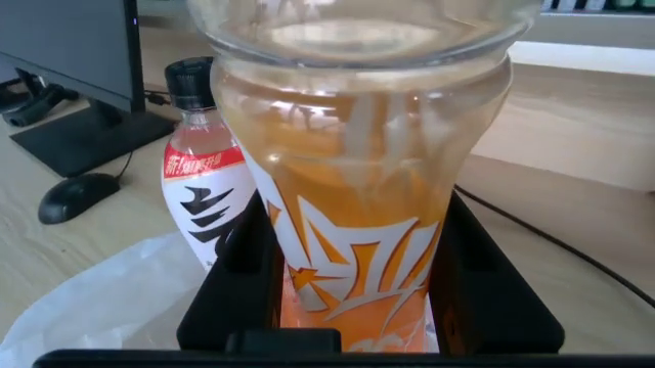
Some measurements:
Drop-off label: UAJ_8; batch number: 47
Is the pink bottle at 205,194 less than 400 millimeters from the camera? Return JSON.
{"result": true}

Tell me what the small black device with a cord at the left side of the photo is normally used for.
It is used to move a pointer and click on things on a computer screen.

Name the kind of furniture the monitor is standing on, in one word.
Desk

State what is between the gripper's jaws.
A clear container with orange graphics

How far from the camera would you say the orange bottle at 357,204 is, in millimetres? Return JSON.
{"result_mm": 70}

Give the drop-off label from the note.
The drop-off label is UAJ_8.

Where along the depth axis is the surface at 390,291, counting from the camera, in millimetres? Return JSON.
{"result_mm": 84}

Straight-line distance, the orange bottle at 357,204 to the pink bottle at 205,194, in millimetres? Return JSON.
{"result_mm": 101}

